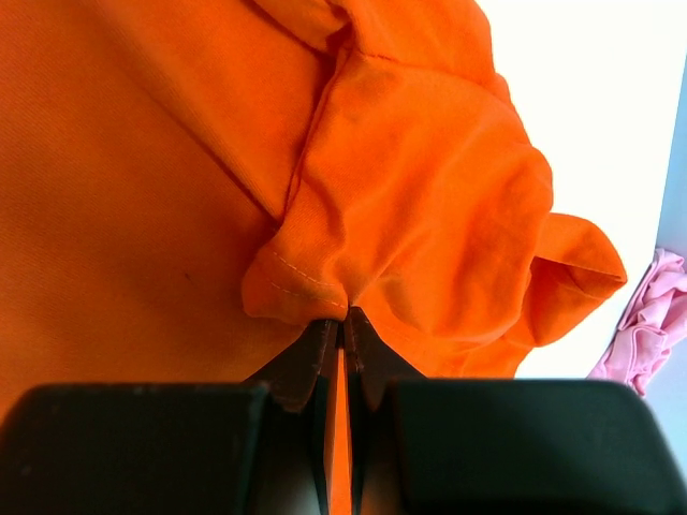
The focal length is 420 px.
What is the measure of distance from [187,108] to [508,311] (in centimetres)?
13.2

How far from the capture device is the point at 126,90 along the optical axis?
0.094 m

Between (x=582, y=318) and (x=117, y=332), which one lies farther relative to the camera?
(x=582, y=318)

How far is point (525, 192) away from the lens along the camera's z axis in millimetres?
160

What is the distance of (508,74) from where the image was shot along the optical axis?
0.168 metres

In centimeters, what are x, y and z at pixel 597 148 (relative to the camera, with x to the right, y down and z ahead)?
(15.1, -6.3, 24.6)

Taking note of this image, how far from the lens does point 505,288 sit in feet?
0.527

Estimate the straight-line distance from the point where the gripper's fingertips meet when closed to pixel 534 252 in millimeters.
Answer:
77

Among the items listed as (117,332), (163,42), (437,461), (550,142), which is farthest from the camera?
(550,142)

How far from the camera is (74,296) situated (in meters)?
0.103

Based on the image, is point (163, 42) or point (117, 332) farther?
point (117, 332)

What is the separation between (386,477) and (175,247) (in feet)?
0.301

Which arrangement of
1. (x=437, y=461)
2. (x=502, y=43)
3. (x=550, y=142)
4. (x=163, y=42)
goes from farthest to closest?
(x=550, y=142), (x=502, y=43), (x=163, y=42), (x=437, y=461)

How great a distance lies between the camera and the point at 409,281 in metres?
0.150

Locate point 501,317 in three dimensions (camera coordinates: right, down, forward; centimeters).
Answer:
(6.3, 2.4, 16.4)

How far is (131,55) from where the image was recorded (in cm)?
9.0

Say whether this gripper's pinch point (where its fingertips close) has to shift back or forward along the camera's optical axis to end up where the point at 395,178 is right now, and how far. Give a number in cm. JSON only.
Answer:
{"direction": "back", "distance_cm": 1.9}

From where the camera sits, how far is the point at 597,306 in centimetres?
20.0

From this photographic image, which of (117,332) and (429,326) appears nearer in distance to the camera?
(117,332)

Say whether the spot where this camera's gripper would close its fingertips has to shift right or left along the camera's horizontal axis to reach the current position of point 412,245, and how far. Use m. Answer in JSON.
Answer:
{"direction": "right", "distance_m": 0.024}

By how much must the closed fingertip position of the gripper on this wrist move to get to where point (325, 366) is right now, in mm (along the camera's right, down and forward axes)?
(-3, 3, -59)

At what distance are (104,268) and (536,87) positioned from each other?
18.1cm

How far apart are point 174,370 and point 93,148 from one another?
0.068m

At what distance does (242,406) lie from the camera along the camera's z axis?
0.107 feet

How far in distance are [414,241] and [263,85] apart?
0.067 m

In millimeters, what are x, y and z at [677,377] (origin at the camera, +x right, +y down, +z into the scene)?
(389, 140, 481)

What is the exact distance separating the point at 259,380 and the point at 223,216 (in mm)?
53
